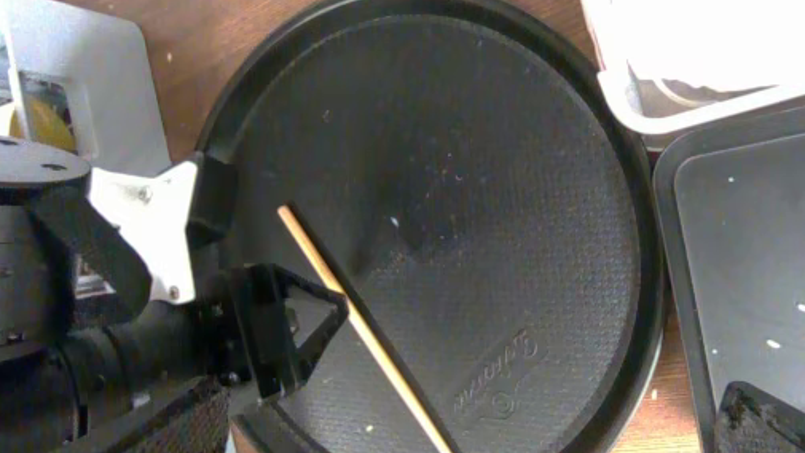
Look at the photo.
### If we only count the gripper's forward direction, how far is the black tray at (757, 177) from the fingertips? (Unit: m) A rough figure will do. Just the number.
0.18

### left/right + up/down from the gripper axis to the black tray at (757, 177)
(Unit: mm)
right by 151 / down by 22

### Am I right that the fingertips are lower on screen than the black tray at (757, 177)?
yes

